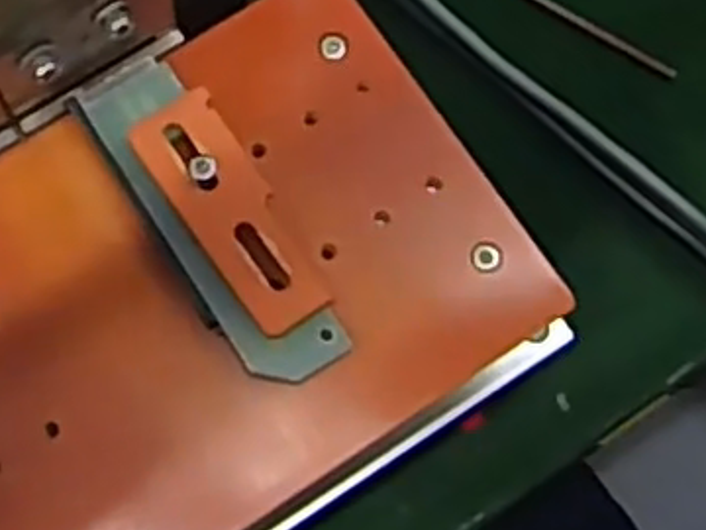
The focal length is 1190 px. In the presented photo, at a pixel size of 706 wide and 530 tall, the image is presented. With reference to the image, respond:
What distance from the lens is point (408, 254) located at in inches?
14.66

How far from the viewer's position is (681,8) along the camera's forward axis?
51.7 cm

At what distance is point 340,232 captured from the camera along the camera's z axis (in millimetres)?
373

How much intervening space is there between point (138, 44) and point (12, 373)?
0.112 m

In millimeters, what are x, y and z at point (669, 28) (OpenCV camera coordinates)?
(133, -100, 516)

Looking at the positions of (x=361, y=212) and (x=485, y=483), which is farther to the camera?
(x=485, y=483)

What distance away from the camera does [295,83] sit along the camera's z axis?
0.384 meters

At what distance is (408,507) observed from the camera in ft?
1.503

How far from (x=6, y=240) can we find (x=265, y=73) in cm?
9.8

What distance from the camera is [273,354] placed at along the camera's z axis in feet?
1.152

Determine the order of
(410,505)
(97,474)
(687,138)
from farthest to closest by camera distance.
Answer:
(687,138), (410,505), (97,474)

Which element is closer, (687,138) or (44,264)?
(44,264)

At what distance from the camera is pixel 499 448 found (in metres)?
0.472

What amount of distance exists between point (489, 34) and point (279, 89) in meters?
0.153

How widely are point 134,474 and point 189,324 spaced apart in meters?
0.048

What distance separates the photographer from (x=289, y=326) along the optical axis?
0.353 meters

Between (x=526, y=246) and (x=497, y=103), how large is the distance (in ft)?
0.439

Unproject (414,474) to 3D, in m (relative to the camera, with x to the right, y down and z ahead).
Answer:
(0.024, 0.080, 0.459)

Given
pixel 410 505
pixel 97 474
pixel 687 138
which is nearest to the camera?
pixel 97 474

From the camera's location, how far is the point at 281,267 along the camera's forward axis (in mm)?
357

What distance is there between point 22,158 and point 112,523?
0.117m

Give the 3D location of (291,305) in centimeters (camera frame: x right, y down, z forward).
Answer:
(-1.8, 1.2, 35.4)
